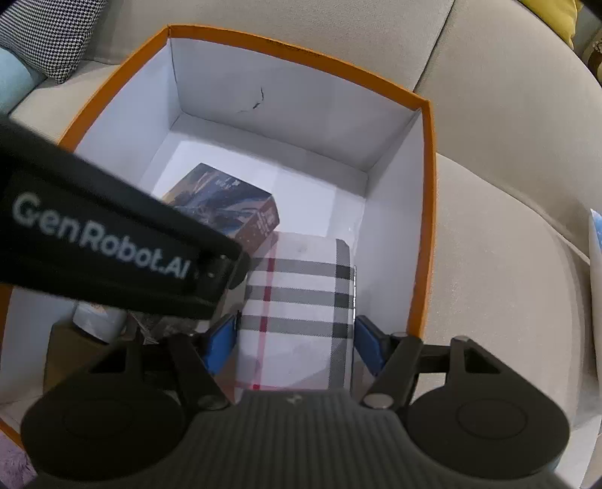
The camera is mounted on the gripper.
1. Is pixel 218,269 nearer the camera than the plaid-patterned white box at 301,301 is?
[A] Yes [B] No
[A] Yes
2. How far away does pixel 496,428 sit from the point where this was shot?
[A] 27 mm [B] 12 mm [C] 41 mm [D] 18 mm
[C] 41 mm
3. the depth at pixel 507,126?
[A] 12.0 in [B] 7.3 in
[A] 12.0 in
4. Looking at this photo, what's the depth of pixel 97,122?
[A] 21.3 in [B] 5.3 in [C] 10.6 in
[B] 5.3 in
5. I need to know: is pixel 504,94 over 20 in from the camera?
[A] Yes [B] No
[B] No
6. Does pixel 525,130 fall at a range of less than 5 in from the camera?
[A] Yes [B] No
[B] No
